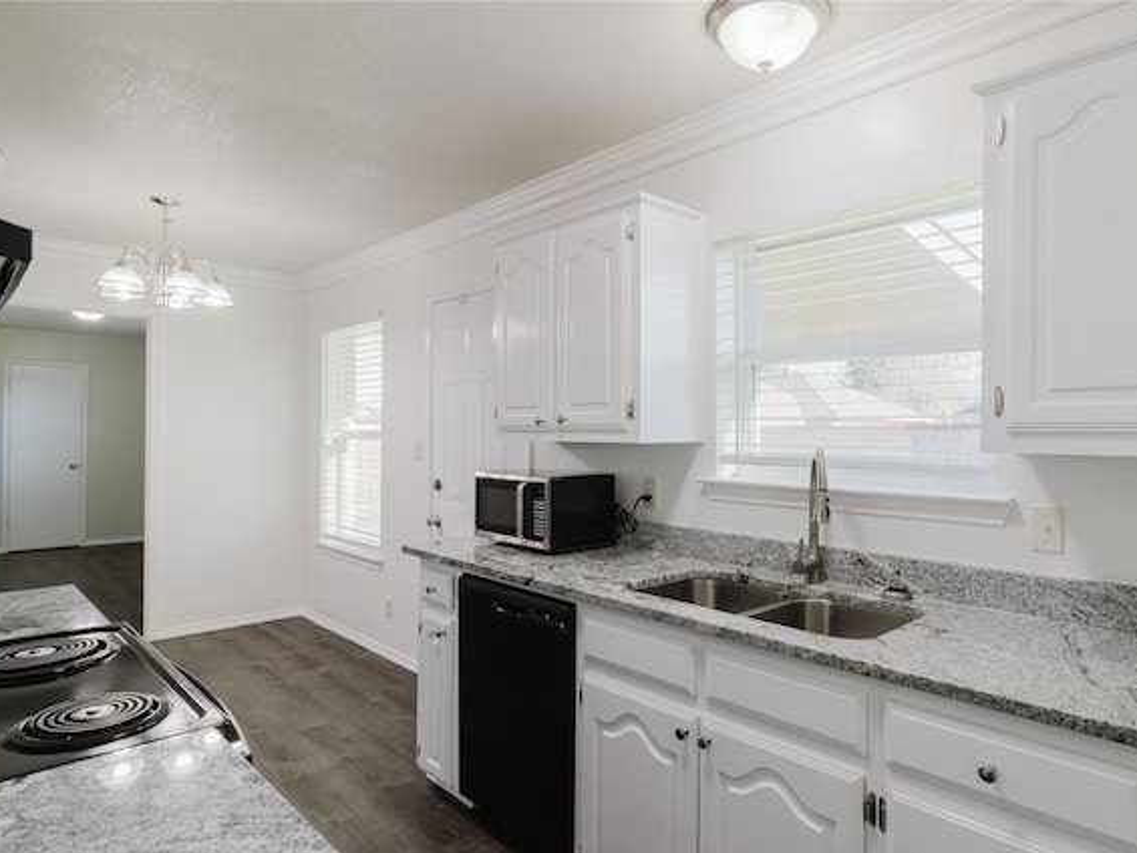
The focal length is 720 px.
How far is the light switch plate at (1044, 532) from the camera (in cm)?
182.8
